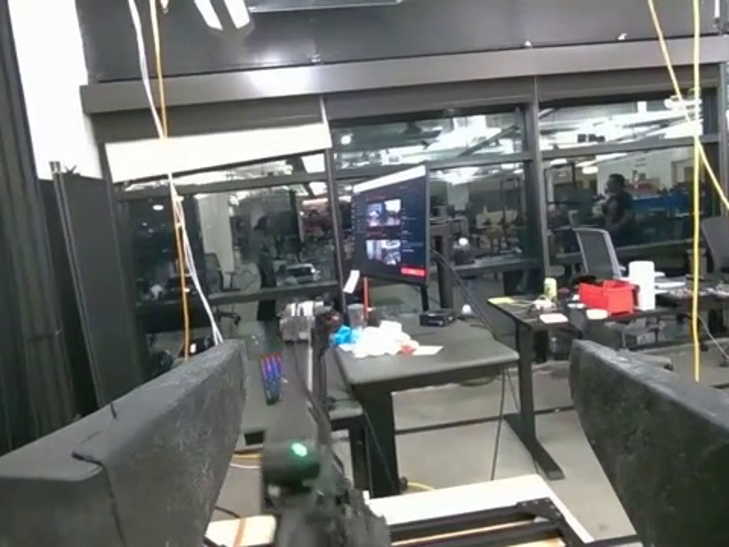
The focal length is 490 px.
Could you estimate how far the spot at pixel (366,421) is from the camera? about 127 cm
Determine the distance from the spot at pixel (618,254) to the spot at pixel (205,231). about 307 cm
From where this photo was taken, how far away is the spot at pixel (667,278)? about 297 cm
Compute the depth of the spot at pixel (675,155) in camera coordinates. about 375 cm
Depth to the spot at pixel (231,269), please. about 357 cm
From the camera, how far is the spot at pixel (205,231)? about 354 cm
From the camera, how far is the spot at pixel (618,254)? about 369 cm
